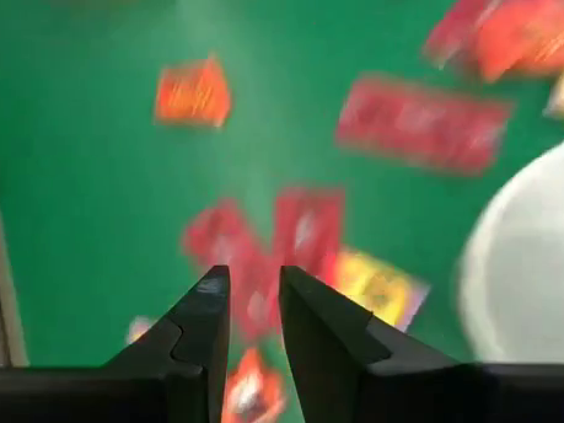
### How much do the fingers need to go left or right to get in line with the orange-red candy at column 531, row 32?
Right: 20.3 centimetres

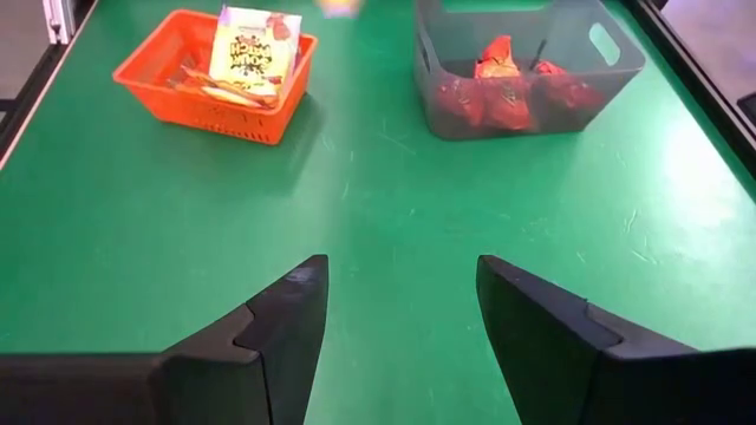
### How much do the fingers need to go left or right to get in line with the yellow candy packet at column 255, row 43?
Left: 12.0 centimetres

